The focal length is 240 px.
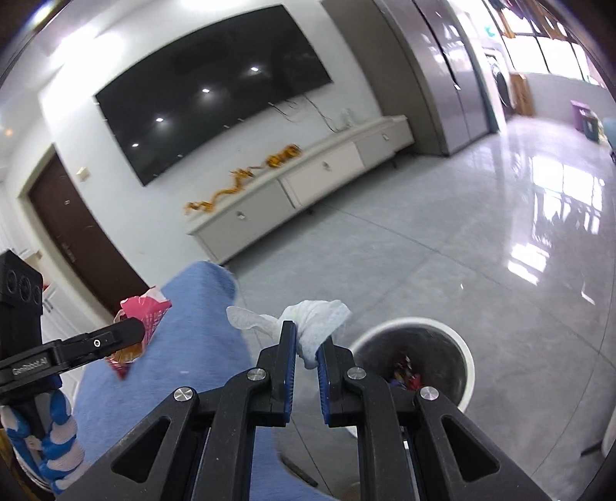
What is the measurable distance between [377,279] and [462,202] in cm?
67.0

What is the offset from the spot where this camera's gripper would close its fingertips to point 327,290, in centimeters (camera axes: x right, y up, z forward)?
(10.0, -5.8, 86.6)

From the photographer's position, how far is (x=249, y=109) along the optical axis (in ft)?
4.269

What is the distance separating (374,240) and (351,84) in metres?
1.452

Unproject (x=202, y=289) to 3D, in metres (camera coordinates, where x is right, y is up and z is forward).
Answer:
(-0.206, -0.043, 0.451)

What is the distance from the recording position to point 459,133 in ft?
4.441

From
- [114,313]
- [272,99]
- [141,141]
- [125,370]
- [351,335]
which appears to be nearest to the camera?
[125,370]

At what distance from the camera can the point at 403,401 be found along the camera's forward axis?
0.221ft

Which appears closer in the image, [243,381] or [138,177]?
[243,381]

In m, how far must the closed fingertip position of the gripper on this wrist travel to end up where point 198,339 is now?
0.264

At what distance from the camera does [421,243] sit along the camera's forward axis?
938mm

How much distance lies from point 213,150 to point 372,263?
1.245m

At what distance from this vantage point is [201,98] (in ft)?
3.741

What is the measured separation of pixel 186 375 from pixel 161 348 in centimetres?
12.2

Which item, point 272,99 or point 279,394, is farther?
point 272,99

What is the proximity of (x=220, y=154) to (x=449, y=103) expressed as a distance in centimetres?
174.4

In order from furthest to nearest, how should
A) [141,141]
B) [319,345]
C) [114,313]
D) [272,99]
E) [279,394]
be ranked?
[114,313] > [272,99] > [141,141] > [319,345] > [279,394]

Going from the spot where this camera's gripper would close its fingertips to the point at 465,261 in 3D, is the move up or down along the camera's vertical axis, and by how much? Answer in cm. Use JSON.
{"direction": "up", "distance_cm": 6.3}

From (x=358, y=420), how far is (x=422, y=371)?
0.478 meters

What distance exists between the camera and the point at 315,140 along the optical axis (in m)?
1.615

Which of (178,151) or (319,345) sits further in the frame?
(178,151)

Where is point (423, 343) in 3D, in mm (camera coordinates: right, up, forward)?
(239, -149, 414)

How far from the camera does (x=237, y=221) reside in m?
1.369

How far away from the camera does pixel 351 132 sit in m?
1.486

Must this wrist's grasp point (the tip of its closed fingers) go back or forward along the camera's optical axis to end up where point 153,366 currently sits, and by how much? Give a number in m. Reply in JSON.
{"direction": "forward", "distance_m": 0.194}

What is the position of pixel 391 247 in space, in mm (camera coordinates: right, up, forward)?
(395, 91, 1013)

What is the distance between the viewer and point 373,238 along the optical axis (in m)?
1.124
